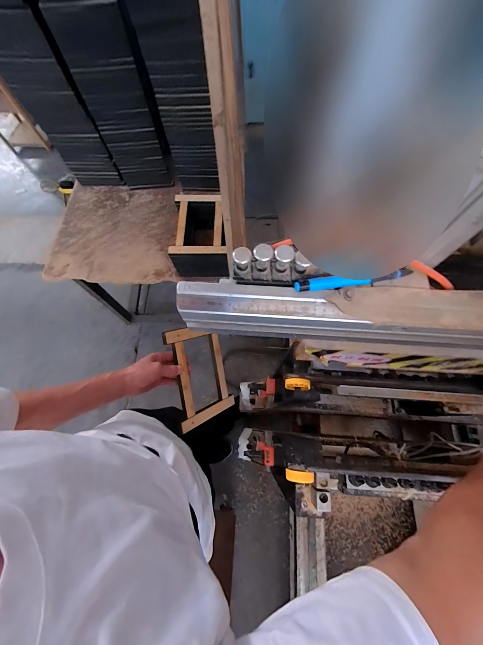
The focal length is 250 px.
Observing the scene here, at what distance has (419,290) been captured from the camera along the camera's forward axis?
0.27 metres

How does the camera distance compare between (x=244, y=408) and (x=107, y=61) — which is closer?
(x=107, y=61)

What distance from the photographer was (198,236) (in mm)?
1025

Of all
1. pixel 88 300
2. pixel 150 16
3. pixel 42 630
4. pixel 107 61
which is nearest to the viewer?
pixel 42 630

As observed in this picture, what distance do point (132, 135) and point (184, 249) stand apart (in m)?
0.54

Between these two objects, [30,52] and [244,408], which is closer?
[30,52]

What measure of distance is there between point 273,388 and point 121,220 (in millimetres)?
938

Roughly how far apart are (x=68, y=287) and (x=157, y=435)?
2.01 meters

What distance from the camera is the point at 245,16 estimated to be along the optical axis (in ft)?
5.80

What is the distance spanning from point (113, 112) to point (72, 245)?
0.51 m

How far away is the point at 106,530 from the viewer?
7.85 inches

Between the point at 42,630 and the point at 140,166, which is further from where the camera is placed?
the point at 140,166

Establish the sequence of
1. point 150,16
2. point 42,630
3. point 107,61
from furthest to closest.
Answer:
point 107,61 > point 150,16 > point 42,630

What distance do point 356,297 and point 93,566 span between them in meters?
0.30

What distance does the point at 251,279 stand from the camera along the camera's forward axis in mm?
276

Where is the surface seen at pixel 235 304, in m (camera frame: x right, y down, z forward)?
(-0.006, -0.019, 0.275)

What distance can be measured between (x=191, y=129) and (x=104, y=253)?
1.852 ft

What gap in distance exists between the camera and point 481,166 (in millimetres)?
168

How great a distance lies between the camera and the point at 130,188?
3.830 ft

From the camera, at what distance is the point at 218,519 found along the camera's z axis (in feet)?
3.48

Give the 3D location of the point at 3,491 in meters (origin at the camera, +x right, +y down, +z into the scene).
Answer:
(-0.161, 0.114, 0.172)

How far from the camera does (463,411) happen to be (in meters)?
0.66

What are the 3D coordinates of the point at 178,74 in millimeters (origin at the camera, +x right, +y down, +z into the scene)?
(-189, -740, 758)
